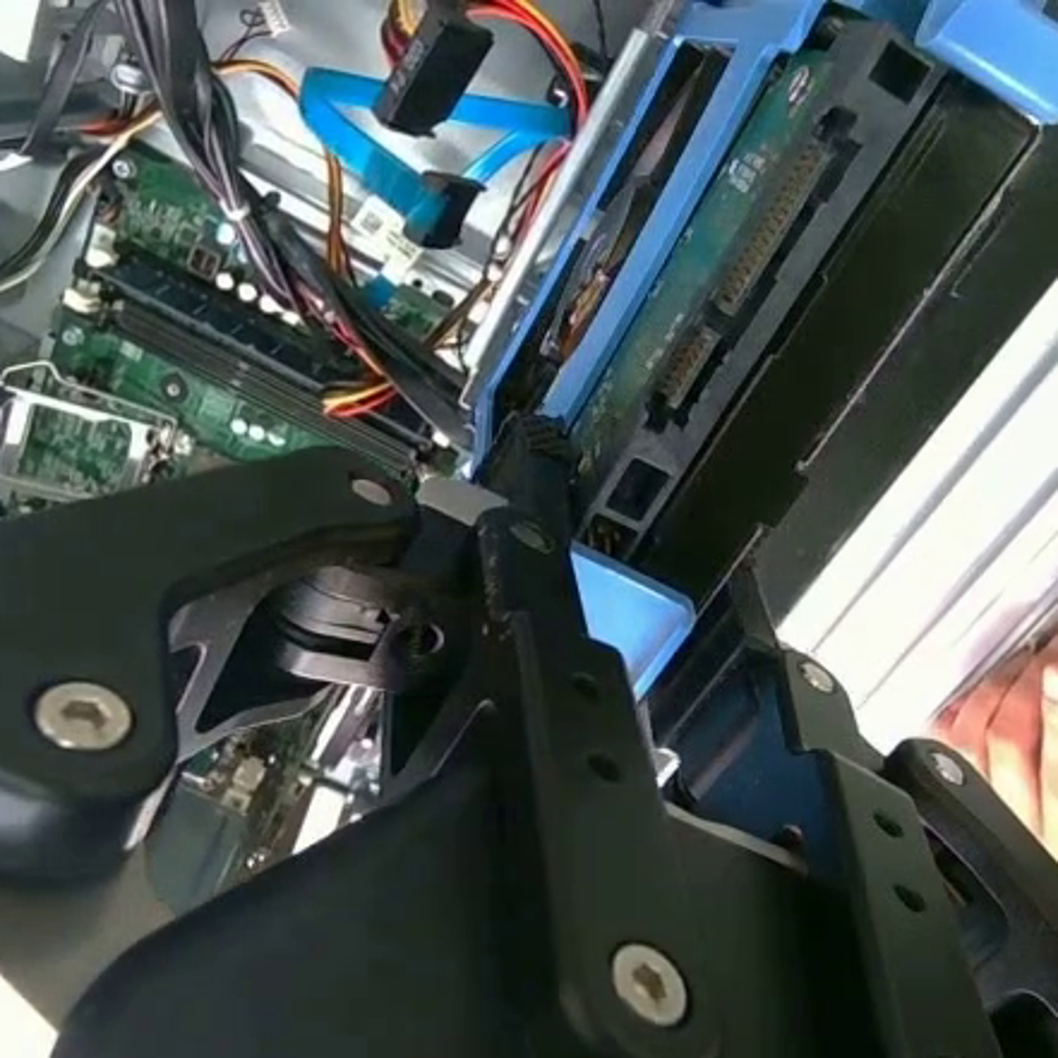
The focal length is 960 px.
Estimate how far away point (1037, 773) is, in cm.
43.0
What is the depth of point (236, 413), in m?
0.39
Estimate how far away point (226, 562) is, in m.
0.09
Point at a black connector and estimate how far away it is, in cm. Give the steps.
Pixel: (433, 73)
Edges: (403, 55), (466, 90)
Size in the image = √((466 - 403)² + (90 - 55)²) = 72 px
Physical size ≈ 1.4 cm
Depth = focal length · physical size / size in the image = 960 · 1.4 / 72 = 18.7 cm
